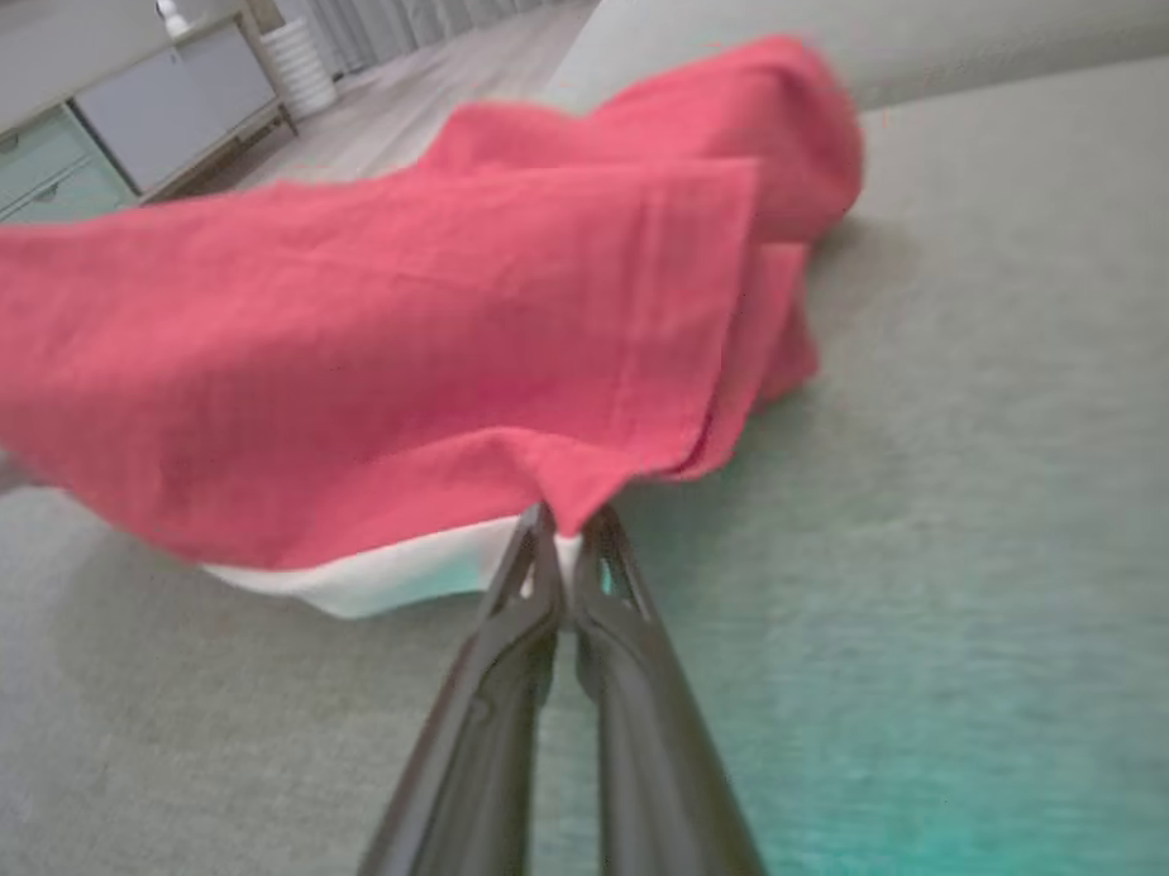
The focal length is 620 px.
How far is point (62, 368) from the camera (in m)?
0.12
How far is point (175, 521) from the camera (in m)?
0.12
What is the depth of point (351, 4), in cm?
322.3
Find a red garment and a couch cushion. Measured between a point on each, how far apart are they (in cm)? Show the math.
Red garment: at (325, 368), depth ≈ 11.7 cm
Couch cushion: at (927, 30), depth ≈ 38.1 cm
Difference in the image plane ≈ 37.9 cm
Depth difference = 38.1 - 11.7 = 26.4 cm
Distance = √(difference in the image plane² + depth difference²) = √(37.9² + 26.4²) = 46.2 cm
